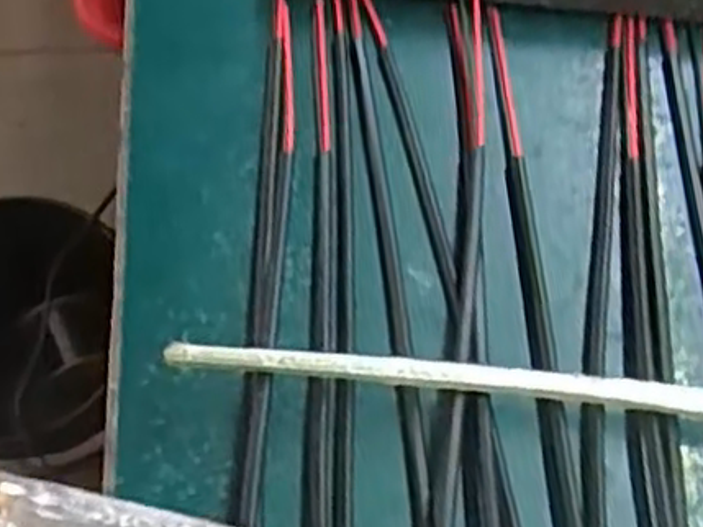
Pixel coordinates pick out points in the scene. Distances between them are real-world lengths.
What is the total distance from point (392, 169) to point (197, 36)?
67 millimetres

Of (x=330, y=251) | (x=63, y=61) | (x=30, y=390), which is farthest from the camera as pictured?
(x=63, y=61)

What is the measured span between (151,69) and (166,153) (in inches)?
1.09

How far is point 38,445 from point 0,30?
0.510 m

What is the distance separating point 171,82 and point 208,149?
25 millimetres

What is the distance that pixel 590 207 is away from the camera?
11.25 inches

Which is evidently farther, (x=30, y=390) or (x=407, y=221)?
(x=30, y=390)

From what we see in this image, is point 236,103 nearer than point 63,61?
Yes

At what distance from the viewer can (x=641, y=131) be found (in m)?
0.294

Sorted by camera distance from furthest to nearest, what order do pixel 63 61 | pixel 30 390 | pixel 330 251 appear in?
pixel 63 61 > pixel 30 390 > pixel 330 251

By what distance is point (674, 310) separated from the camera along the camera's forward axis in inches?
10.88

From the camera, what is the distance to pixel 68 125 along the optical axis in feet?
3.464

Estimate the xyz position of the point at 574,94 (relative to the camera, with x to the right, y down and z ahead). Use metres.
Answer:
(0.062, -0.047, 0.299)

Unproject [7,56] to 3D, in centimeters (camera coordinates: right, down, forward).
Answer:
(-34.5, -20.8, 108.4)

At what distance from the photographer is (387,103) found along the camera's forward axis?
300 millimetres

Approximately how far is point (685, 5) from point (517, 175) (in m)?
0.069

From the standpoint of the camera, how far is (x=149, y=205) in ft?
0.942

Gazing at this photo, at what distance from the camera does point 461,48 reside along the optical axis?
30.3cm

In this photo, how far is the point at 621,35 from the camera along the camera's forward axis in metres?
0.305

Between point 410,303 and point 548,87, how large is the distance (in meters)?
0.075

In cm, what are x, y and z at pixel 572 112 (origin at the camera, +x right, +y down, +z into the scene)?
(6.1, -4.2, 29.7)

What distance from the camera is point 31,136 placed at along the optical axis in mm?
1060

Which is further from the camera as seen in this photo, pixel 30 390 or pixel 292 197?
pixel 30 390
